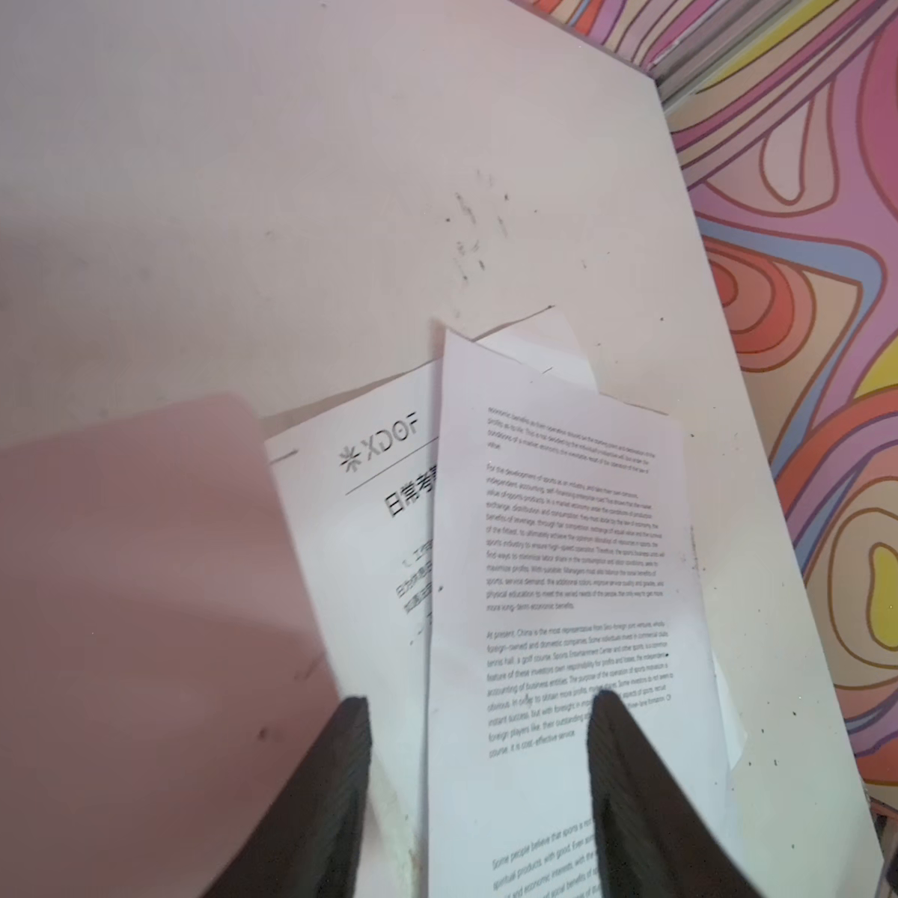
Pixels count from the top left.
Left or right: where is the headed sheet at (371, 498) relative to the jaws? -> left
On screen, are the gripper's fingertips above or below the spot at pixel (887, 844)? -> above
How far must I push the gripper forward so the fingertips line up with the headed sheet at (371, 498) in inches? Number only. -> 4.4
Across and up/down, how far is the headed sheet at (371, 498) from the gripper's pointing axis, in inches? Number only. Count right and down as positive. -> (-1.5, 0.9)
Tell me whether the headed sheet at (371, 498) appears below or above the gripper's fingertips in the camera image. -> above
